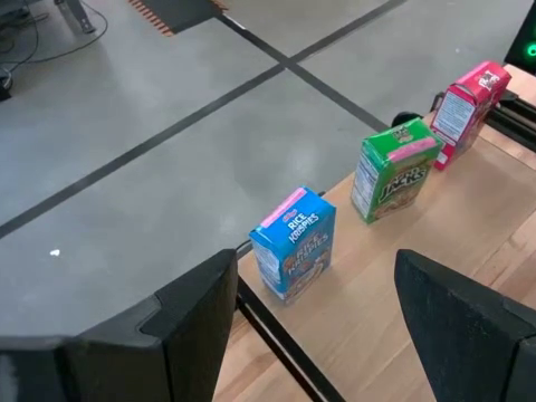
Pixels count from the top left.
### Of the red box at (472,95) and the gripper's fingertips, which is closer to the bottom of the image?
the gripper's fingertips

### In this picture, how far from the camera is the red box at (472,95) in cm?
40.0

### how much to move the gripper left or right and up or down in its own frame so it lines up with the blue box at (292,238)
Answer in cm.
0.8 to the left, then 7.9 down

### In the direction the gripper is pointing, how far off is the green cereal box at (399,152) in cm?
26.2

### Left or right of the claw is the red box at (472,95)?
right

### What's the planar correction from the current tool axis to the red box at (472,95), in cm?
19.4 to the right, then 3.2 up

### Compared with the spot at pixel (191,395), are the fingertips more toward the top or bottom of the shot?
top

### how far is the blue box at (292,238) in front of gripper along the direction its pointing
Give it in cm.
18.6

